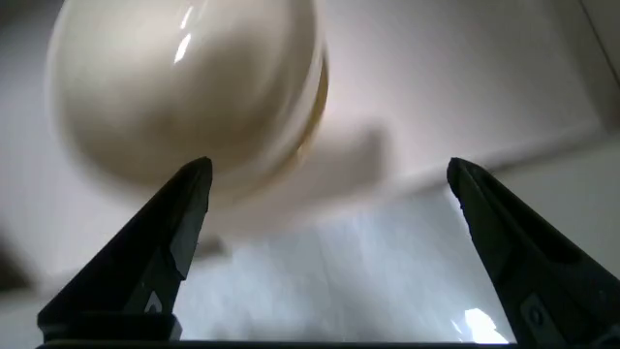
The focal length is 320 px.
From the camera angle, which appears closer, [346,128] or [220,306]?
[346,128]

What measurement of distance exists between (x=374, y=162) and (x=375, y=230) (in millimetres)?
175

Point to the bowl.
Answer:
(184, 87)

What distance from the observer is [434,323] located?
1.805 ft

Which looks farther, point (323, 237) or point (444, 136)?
point (323, 237)

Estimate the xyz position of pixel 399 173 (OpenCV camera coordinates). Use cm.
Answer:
(13.3, -0.3, 47.0)

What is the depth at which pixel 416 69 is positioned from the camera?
1.484 feet

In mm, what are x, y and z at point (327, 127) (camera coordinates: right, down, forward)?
(28, -70, 473)

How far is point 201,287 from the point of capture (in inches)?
26.03

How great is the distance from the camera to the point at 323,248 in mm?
615

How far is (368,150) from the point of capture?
47.2 cm

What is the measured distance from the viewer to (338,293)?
59.6 cm

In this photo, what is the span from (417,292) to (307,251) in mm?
210

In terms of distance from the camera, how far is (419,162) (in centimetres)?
46.6

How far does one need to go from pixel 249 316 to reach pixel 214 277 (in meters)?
0.106

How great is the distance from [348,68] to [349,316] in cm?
43.2

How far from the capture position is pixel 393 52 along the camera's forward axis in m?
0.455
